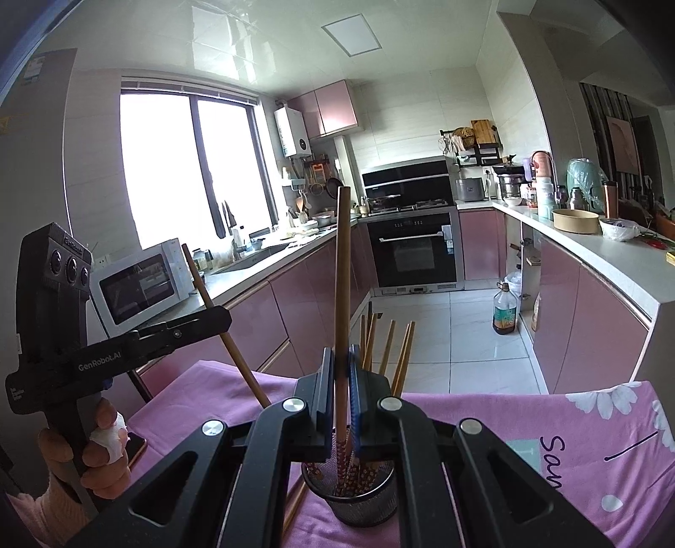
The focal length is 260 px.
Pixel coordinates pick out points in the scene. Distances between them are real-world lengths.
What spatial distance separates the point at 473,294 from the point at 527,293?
2.407 feet

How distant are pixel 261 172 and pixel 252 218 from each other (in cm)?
47.9

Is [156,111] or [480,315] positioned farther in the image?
[480,315]

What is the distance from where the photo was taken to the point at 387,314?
214.5 cm

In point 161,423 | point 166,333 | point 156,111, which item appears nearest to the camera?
point 166,333

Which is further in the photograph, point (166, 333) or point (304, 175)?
point (304, 175)

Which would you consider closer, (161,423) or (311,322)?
(161,423)

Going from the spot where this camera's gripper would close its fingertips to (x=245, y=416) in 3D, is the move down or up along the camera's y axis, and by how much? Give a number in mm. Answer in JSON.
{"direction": "down", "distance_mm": 175}

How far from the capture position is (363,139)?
2.426 m

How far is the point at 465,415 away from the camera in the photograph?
0.943 feet

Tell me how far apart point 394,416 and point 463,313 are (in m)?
2.015

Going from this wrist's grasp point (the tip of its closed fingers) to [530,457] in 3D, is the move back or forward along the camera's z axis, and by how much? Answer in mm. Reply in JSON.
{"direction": "forward", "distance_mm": 64}

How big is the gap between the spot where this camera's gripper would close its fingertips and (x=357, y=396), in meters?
0.047

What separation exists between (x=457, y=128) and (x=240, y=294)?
2512mm

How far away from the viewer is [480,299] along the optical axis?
194.8 centimetres

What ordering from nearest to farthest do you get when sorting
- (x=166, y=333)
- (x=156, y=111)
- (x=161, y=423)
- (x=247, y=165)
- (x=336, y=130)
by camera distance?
(x=166, y=333), (x=161, y=423), (x=156, y=111), (x=247, y=165), (x=336, y=130)

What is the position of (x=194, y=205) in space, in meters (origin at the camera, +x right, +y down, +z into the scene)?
(-0.972, -0.585, 1.485)

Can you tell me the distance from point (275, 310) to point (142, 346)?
1.088 m

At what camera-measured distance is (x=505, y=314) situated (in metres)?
1.416

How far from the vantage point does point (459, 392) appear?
3.824 ft

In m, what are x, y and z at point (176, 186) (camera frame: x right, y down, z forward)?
(-1.047, -0.682, 1.331)

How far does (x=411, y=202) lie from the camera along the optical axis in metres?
2.365

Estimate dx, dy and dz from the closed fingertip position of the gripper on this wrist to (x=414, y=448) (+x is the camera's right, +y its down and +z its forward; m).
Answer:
(0.019, 0.004, -0.073)

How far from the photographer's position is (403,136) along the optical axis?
7.444 feet

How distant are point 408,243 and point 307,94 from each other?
189.6 centimetres

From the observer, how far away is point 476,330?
1.599m

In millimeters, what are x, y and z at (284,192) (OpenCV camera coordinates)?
(-491, -907, 2210)
